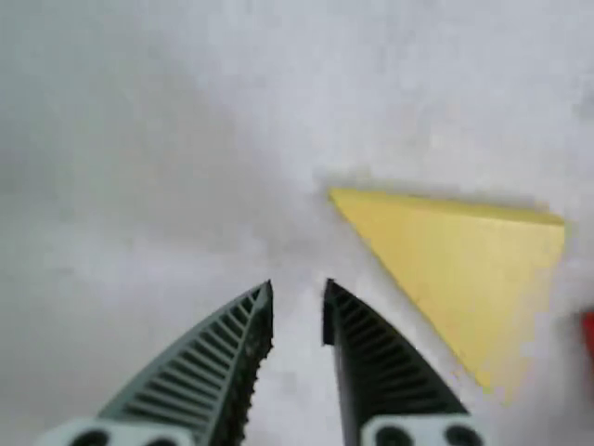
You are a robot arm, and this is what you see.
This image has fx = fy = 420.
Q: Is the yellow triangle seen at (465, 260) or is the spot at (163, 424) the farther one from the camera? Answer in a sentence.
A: The yellow triangle seen at (465, 260) is more distant.
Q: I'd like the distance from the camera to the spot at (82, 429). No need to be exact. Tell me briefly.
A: 7 cm or so.
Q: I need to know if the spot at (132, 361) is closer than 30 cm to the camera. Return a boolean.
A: True
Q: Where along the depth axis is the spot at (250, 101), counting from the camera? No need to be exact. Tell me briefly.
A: About 11 cm.
